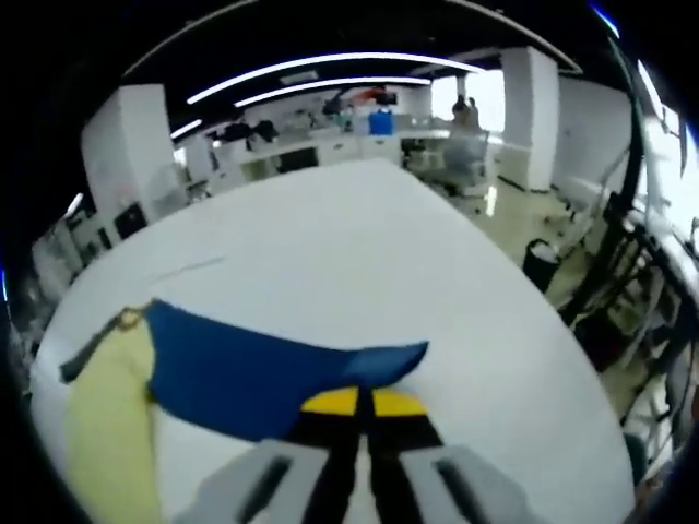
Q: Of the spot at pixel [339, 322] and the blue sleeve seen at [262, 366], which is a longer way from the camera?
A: The spot at pixel [339, 322], by depth.
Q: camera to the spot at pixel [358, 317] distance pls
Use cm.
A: That's 24.3 cm.
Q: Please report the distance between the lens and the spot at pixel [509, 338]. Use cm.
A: I'd say 19.4 cm.
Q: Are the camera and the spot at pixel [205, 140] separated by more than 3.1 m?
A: Nope.
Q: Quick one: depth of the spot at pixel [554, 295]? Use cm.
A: Somewhere near 123.5 cm.
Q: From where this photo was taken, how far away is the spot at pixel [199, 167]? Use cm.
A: 174.0 cm or so.
